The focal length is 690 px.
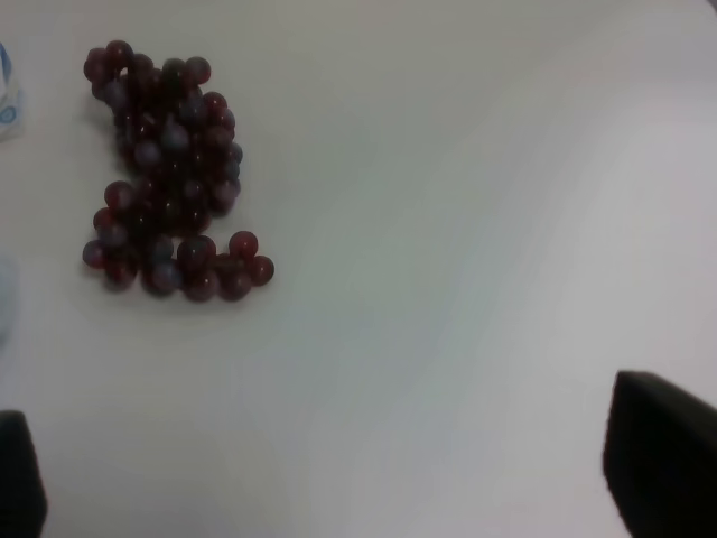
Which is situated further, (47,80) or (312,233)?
(47,80)

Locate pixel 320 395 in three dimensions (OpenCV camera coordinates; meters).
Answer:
(-0.026, 0.064, 0.394)

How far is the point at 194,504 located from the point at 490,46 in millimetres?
410

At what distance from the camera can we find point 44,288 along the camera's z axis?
0.429m

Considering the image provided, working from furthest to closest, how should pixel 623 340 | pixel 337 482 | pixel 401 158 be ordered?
pixel 401 158 → pixel 623 340 → pixel 337 482

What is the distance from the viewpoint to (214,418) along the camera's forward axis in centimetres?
38.6

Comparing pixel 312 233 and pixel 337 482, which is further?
pixel 312 233

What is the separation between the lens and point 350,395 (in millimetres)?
394

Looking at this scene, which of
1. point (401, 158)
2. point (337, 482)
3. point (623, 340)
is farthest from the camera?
point (401, 158)

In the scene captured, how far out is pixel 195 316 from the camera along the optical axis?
0.420m

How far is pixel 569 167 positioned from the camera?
1.607 feet

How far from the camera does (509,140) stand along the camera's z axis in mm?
503

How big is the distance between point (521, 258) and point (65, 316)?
11.27 inches

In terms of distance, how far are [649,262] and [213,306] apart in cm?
27.9

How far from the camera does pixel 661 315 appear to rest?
1.395 feet

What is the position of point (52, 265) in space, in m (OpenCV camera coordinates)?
(-0.198, -0.012, 0.438)

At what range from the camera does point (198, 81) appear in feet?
1.506

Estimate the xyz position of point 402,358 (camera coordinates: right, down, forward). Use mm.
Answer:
(22, 44, 408)

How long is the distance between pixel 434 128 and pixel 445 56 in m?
0.078

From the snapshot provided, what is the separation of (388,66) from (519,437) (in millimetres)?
308

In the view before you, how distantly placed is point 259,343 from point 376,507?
0.387 ft

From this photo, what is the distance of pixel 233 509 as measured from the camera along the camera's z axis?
0.360 m
